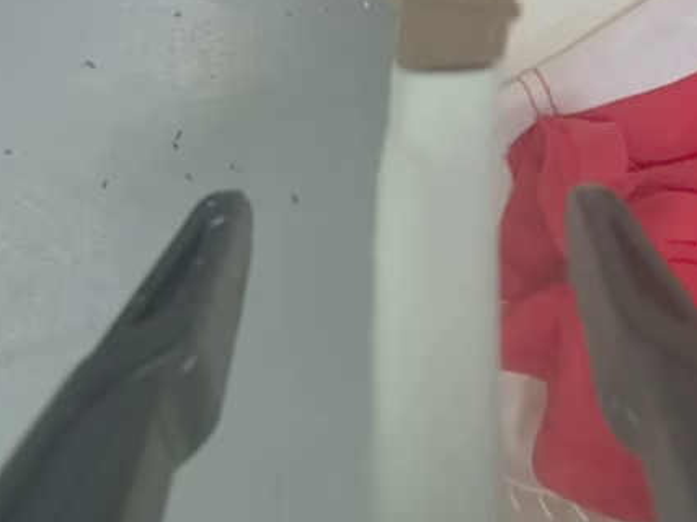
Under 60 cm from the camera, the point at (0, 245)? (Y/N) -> Y
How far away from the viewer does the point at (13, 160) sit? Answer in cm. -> 22.6 cm
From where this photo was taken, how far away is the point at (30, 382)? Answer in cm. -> 23.9 cm
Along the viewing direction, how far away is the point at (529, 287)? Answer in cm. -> 21.8 cm
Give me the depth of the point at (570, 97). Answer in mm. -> 215 mm
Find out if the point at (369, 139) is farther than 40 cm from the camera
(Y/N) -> N
